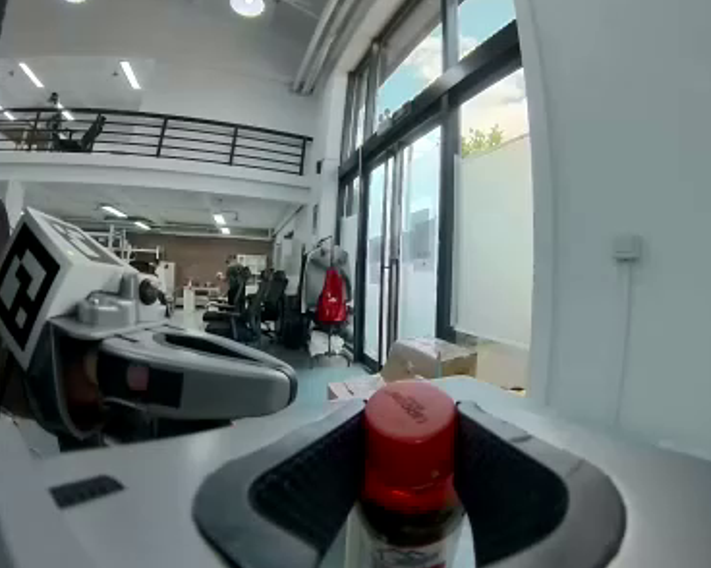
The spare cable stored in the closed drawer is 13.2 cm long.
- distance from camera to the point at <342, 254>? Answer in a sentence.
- From the lens, the point at <342, 254> is about 3.57m away.
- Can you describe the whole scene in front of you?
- You are in a bright, high-ceilinged workspace with tall windows on the right and a railed upper level on the left. A red-capped bottle is between your gripper's jaws over a pale surface, and another gripper with a black-and-white marker is to the left. Office chairs, a coat rack and cardboard boxes are visible farther back.
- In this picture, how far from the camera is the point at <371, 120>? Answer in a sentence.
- The point at <371, 120> lies at roughly 3.54m from the camera.
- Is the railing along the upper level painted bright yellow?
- No, the railing along the upper level is black.
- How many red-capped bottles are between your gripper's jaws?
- There is one red-capped bottle between your jaws.
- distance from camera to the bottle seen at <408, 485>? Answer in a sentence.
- The bottle seen at <408, 485> appears at a camera distance of 0.09m.
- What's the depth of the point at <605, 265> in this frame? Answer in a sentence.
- The point at <605, 265> is at a depth of 0.78m.
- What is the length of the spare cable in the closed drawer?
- The spare cable is 13.2 cm long.
